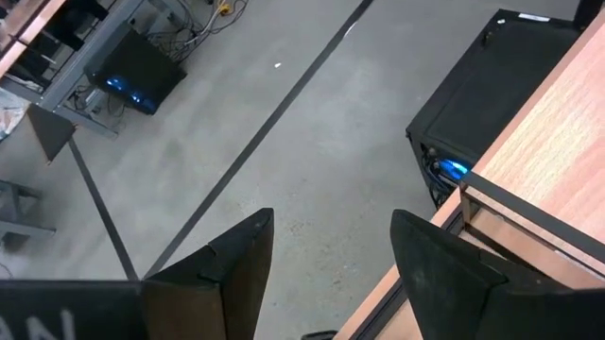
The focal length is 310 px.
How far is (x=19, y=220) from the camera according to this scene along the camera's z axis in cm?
275.6

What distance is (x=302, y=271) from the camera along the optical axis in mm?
1443

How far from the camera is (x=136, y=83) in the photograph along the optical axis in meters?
2.414

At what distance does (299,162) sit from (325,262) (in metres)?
0.559

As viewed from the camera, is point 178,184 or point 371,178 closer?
point 371,178

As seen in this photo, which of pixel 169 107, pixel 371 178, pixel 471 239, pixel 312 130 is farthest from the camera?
pixel 169 107

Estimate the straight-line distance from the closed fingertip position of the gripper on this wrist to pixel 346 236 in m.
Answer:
1.339

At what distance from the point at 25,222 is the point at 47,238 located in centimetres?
32.7

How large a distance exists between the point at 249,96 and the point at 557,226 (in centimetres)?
203.6

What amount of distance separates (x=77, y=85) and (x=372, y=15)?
8.006ft

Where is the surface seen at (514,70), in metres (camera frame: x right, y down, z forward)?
(0.551, -0.271, 0.796)

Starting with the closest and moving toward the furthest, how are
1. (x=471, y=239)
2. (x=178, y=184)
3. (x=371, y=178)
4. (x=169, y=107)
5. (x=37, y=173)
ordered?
(x=471, y=239), (x=371, y=178), (x=178, y=184), (x=169, y=107), (x=37, y=173)

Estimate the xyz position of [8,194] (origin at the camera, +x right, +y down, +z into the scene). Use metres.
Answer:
(-2.826, 0.199, 2.892)

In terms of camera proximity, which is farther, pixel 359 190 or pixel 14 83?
pixel 14 83

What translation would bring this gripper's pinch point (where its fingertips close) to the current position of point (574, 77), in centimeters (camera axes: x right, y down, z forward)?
(22.2, -10.2, 15.2)

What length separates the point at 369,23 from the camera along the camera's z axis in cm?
183.3

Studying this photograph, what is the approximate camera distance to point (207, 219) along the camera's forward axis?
6.088ft

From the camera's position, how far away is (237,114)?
208.1 centimetres

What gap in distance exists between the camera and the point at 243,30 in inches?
95.13

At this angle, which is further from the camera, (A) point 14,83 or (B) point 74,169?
(B) point 74,169

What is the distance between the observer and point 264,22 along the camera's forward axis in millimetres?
2331

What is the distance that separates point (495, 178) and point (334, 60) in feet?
5.691

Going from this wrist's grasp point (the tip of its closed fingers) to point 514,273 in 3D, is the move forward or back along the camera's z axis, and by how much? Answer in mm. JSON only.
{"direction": "back", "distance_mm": 49}

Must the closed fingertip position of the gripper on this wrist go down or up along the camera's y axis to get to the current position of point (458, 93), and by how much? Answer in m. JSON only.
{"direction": "up", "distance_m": 0.240}

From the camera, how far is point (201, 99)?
7.673 ft

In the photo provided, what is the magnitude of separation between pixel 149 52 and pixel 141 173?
94.1 centimetres

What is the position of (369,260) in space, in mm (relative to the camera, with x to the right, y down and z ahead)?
(276, 376, 1320)
